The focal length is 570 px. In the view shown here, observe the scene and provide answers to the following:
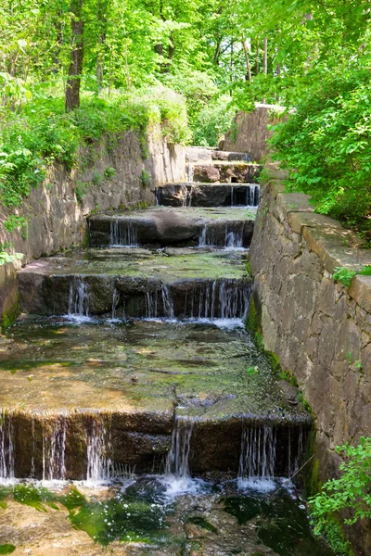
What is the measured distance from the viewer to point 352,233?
5.03 m

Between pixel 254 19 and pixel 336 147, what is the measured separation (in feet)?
10.2

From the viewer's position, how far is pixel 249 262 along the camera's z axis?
8.41 metres

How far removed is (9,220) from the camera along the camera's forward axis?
6.88 meters

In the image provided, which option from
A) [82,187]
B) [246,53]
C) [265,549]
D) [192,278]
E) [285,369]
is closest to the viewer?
[265,549]

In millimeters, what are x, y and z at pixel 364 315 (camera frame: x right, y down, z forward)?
(1167, 246, 3695)

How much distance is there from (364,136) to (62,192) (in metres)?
6.01

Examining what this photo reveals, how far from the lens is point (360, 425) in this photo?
359 centimetres

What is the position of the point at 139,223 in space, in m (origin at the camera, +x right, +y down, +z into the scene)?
(-0.84, -0.99, 10.34)

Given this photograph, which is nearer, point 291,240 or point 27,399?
point 27,399

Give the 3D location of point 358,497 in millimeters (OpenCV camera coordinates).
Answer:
(1053, 1335, 3439)

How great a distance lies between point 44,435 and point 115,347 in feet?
6.35

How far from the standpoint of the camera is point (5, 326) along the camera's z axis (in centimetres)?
702

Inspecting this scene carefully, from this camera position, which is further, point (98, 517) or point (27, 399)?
point (27, 399)

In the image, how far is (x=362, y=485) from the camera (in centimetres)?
313

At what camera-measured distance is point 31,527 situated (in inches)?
150

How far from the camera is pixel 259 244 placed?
771 centimetres

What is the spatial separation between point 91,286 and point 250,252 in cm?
242

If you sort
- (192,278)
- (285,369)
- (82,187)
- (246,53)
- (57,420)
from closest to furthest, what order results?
(57,420)
(285,369)
(192,278)
(82,187)
(246,53)

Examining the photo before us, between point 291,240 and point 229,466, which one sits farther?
point 291,240

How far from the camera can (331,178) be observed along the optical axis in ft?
16.7

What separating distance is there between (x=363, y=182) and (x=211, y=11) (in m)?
24.4

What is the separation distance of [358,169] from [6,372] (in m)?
3.75
